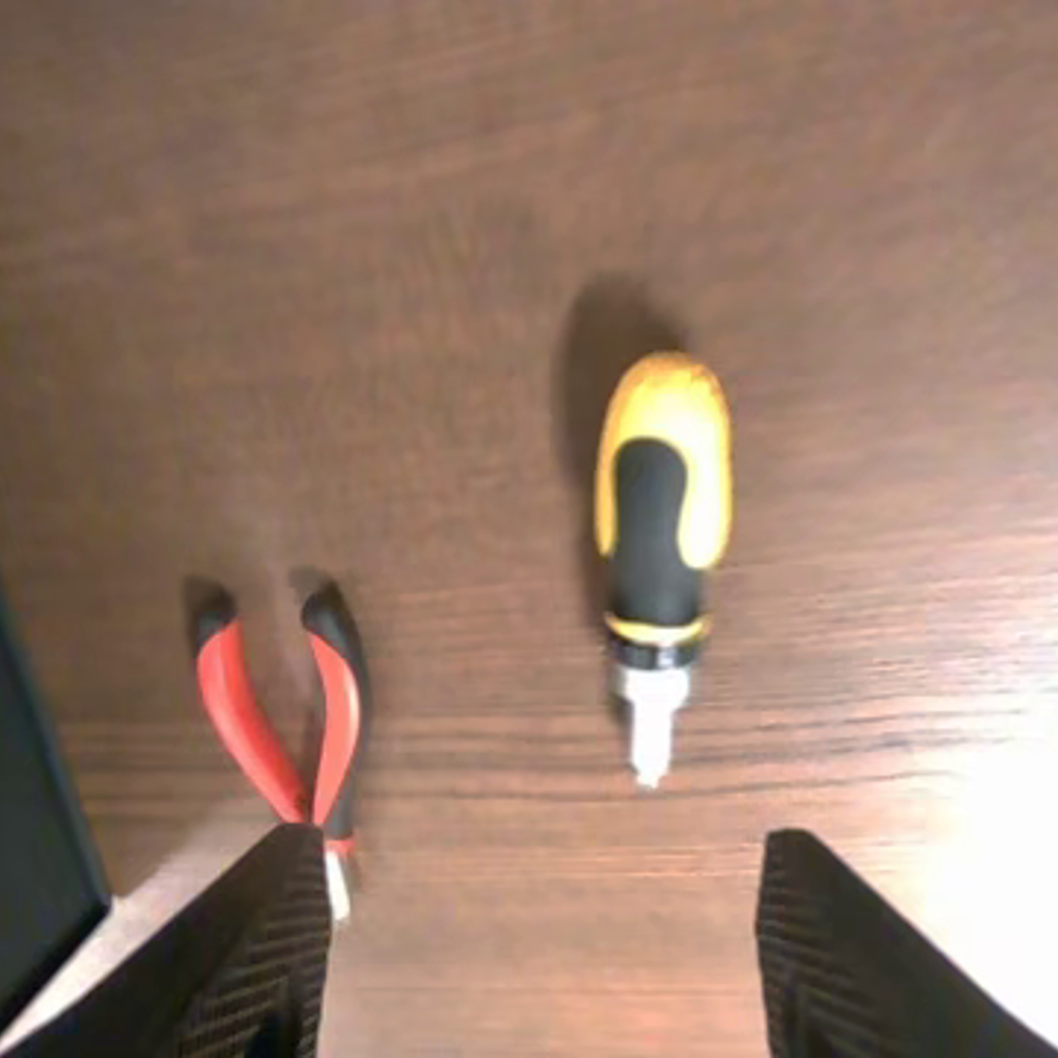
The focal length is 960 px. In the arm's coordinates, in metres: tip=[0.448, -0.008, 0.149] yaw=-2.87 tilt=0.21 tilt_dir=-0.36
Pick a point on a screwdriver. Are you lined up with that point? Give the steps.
Screwdriver: at (662, 465)
Where the gripper would land: (642, 507)
Gap right in the image: about 0.004 m
Gap up in the image: about 0.010 m
Image right, in the arm's axes = (cos(yaw), sin(yaw)) = (cos(-2.87), sin(-2.87)) = (-0.963, -0.268)
Image up, in the arm's axes = (-sin(yaw), cos(yaw)) = (0.268, -0.963)
Move = gap right * image right + gap up * image up = 0.004 * (-0.963, -0.268) + 0.010 * (0.268, -0.963) = (-0.001, -0.011) m
Target = tip + move = (0.448, -0.008) + (-0.001, -0.011) = (0.447, -0.019) m
Distance to move = sqrt((-0.001)^2 + (-0.011)^2) = 0.011 m
Lined up (within 0.02 m)? 0.011 < 0.02, so yes
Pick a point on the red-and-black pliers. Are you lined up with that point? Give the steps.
Red-and-black pliers: at (245, 733)
Where the gripper would land: (642, 507)
Gap right in the image: about -0.116 m
Gap up in the image: about -0.081 m
Image right, in the arm's axes = (cos(yaw), sin(yaw)) = (cos(-2.87), sin(-2.87)) = (-0.963, -0.268)
Image up, in the arm's axes = (-sin(yaw), cos(yaw)) = (0.268, -0.963)
Move = gap right * image right + gap up * image up = -0.116 * (-0.963, -0.268) + (-0.081) * (0.268, -0.963) = (0.090, 0.109) m
Target = tip + move = (0.448, -0.008) + (0.090, 0.109) = (0.538, 0.101) m
Distance to move = sqrt(0.090^2 + 0.109^2) = 0.141 m
Lined up (within 0.02 m)? 0.141 >= 0.02, so no
